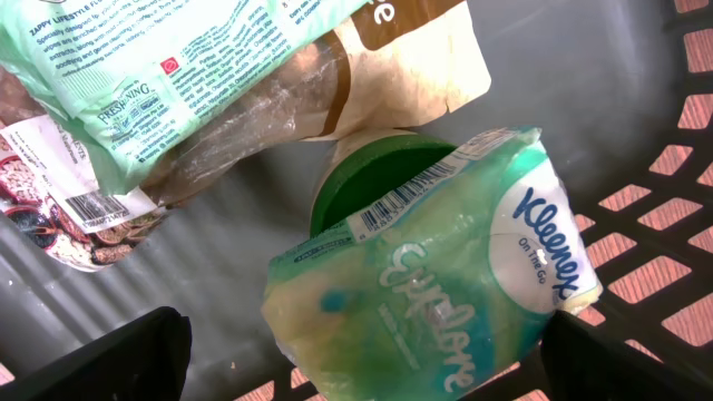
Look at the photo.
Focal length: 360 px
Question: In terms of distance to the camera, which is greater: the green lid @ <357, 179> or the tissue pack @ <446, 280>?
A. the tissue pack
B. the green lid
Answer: B.

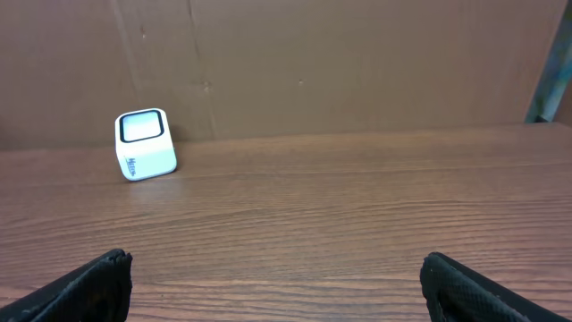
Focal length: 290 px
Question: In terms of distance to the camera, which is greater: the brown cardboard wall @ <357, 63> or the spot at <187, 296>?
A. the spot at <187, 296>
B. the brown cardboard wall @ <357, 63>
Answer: B.

